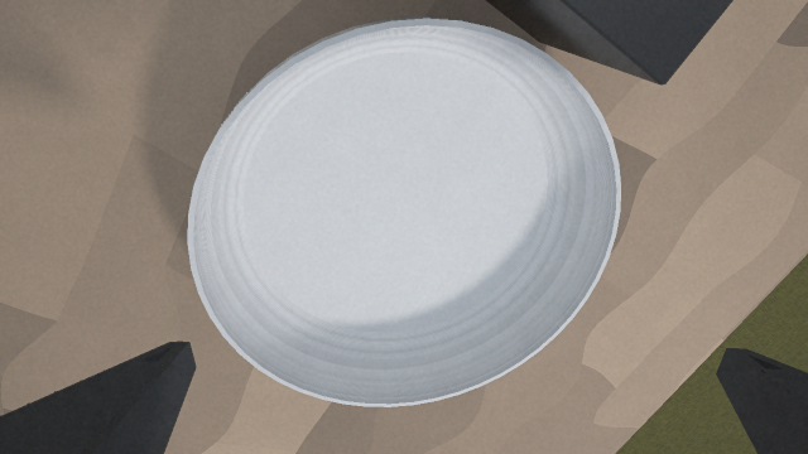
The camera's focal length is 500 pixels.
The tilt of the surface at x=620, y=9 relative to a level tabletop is 0°.
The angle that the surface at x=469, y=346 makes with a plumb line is 24°.
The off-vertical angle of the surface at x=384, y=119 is 90°.
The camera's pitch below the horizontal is 60°.
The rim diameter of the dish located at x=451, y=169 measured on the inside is 11 cm.
